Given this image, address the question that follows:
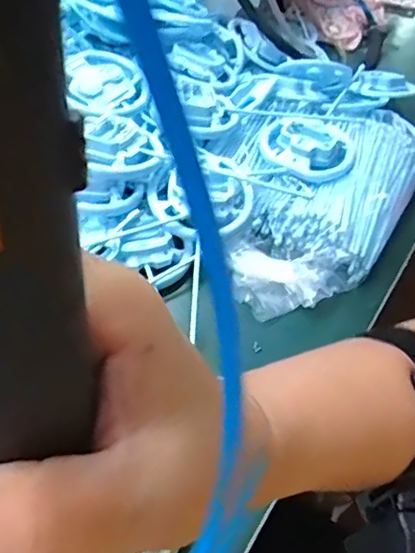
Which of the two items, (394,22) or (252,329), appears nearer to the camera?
(252,329)

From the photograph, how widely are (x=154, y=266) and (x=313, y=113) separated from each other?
0.30 meters

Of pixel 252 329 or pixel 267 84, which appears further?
pixel 267 84

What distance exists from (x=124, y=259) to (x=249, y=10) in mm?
411

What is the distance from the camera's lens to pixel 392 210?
602mm

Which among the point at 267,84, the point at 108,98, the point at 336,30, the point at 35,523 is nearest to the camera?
the point at 35,523

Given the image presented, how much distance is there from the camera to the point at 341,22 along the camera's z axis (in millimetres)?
884

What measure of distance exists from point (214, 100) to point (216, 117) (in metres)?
0.03

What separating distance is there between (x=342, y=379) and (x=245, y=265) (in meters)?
0.35

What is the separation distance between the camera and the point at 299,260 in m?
0.56

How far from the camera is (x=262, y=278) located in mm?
549

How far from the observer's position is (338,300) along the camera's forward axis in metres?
0.55

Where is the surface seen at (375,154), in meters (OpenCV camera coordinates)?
(0.190, -0.139, 0.642)

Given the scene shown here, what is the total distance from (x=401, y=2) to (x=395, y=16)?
1.00 inches

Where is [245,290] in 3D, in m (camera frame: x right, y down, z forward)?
(0.036, 0.013, 0.545)

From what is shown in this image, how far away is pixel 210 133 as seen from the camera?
0.63 meters

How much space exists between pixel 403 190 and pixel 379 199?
4.8cm

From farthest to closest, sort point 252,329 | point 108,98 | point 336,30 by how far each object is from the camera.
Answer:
point 336,30 > point 108,98 > point 252,329

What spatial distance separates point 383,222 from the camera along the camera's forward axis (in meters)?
0.59

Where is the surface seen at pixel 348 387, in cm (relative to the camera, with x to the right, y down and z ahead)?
(5.2, 4.1, 21.2)

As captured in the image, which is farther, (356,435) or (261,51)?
(261,51)

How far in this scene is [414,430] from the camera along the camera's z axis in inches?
8.52

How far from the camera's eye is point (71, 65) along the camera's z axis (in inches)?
24.41
